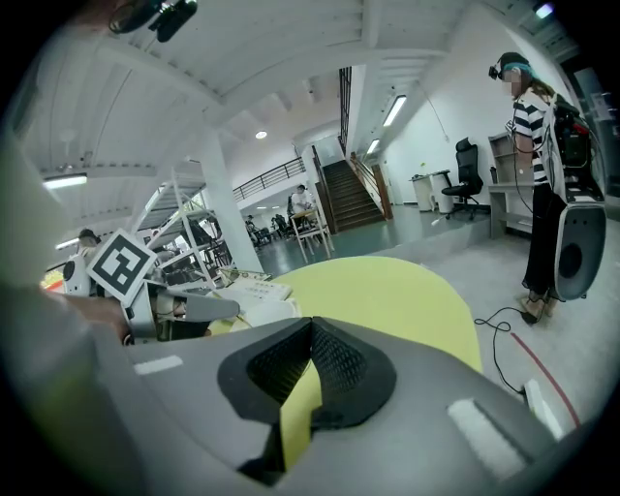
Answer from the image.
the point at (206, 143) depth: 1.437 metres
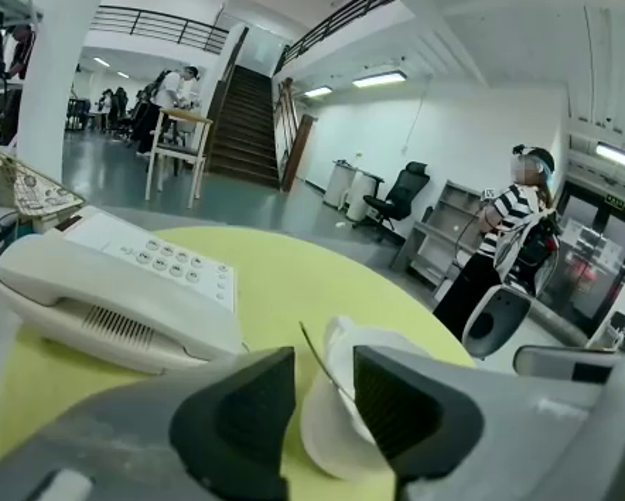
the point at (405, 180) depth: 2.547 metres
